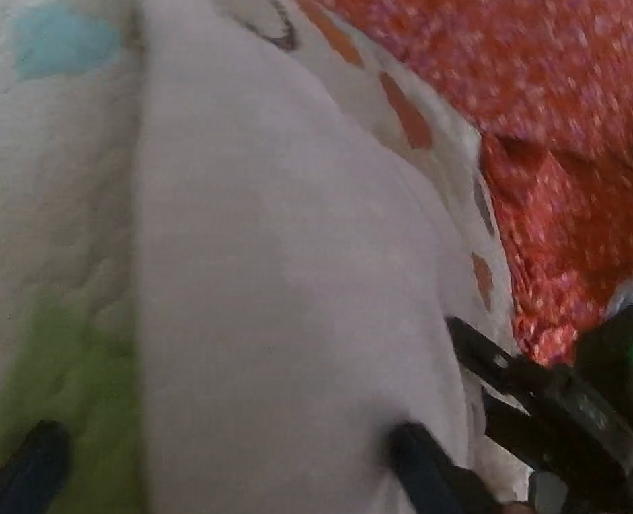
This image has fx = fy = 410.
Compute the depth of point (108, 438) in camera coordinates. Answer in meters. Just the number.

0.099

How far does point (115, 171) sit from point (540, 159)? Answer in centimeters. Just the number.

62.3

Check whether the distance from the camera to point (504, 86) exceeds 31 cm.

Yes

